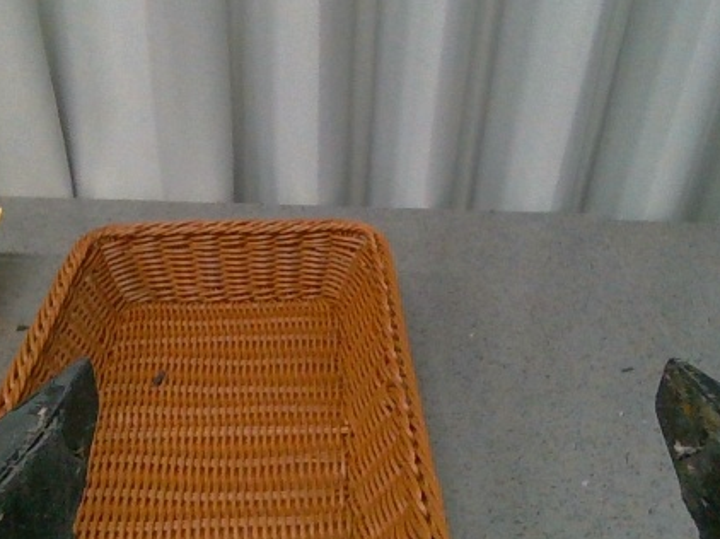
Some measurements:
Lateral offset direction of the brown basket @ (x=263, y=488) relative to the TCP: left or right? Left.
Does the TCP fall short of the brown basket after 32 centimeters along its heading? No.
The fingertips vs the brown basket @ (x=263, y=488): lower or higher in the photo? Higher.
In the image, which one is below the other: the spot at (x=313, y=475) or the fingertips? The spot at (x=313, y=475).
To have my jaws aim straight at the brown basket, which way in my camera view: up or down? Down.
